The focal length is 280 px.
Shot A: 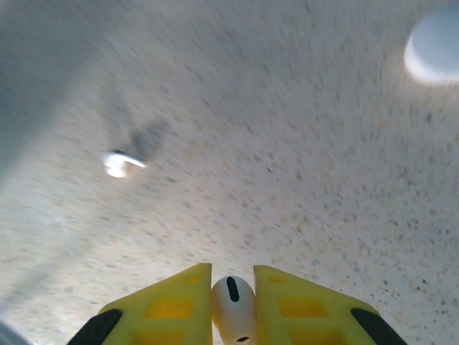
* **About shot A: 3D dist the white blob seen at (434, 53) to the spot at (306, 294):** 160 millimeters.
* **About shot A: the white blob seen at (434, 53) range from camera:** 155 millimeters.
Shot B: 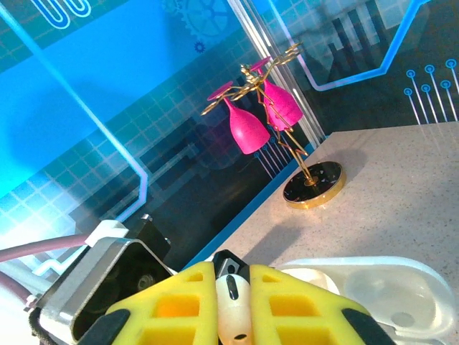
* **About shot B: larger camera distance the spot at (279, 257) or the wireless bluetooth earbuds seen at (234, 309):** The spot at (279, 257).
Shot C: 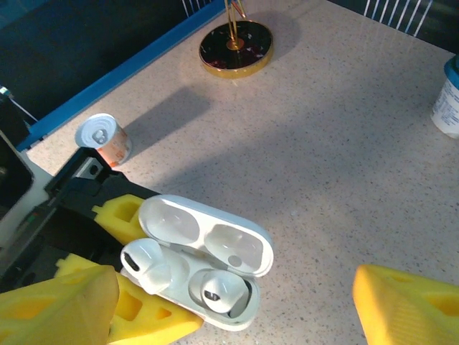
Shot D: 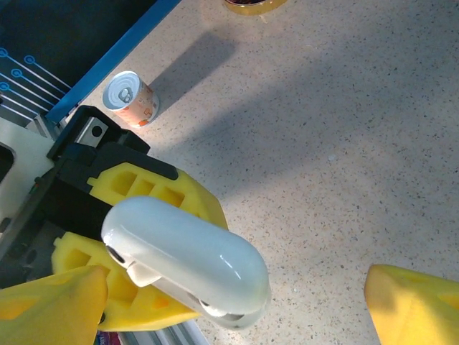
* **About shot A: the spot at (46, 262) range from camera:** 255 millimeters.
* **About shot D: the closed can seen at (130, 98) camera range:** 456 millimeters.
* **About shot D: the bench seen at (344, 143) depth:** 375 millimeters.
